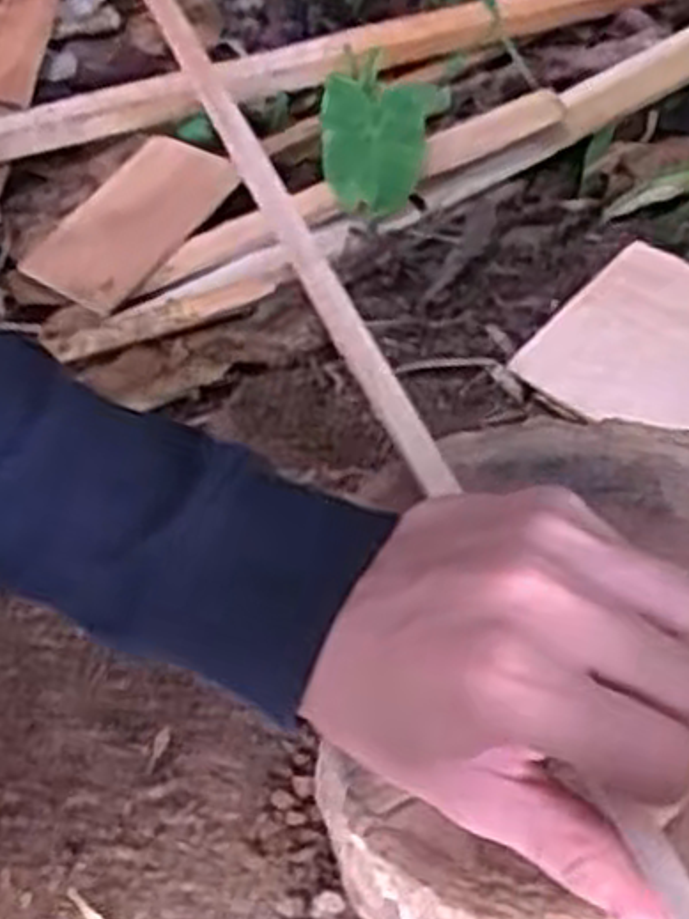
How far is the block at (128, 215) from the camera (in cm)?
97.7
